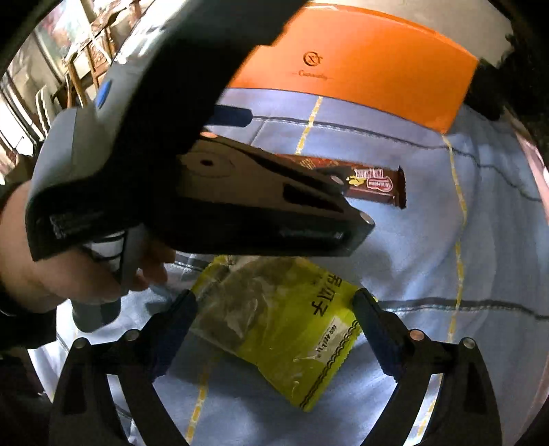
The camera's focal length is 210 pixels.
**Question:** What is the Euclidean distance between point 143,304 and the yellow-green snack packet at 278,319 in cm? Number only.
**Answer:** 10.9

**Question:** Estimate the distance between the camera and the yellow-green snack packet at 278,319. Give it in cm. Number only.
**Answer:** 11.1

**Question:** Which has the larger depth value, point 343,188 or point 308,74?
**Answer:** point 308,74

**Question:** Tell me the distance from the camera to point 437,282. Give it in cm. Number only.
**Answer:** 11.6

